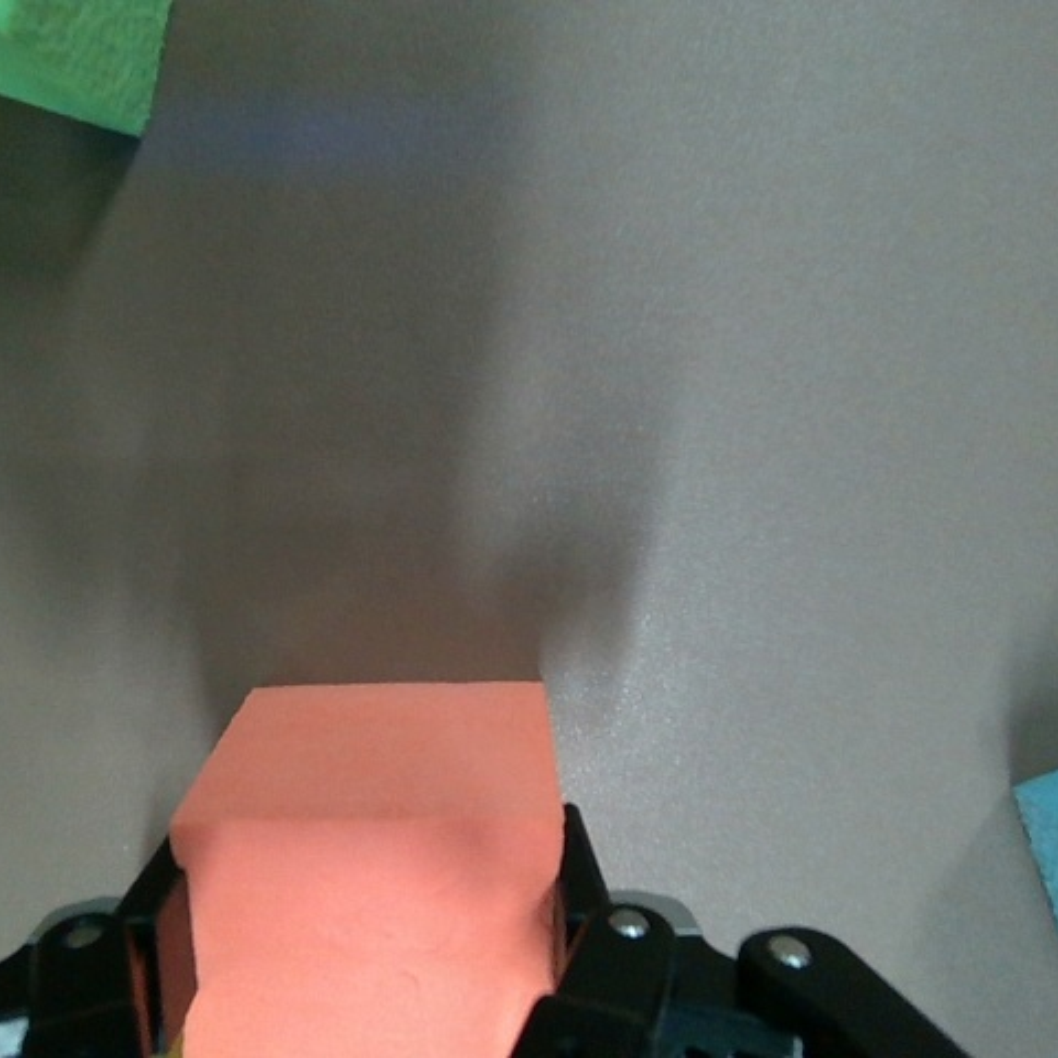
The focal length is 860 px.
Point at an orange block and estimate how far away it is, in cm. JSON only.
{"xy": [371, 832], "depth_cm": 12.4}
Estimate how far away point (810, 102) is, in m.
0.16
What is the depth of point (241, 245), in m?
0.17
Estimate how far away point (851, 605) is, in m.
0.17
